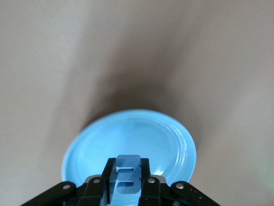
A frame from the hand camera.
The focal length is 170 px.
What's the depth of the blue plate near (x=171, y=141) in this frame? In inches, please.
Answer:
Depth: 10.1 in.
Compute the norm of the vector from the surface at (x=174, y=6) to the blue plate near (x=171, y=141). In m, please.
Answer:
About 0.185 m, straight-line.
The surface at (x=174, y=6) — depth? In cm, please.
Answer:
The camera is 19.9 cm from the surface at (x=174, y=6).
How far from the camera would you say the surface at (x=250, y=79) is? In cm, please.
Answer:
Approximately 25.5 cm.
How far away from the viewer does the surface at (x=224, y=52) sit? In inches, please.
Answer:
About 9.1 in from the camera.
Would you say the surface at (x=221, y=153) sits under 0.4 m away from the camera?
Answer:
yes
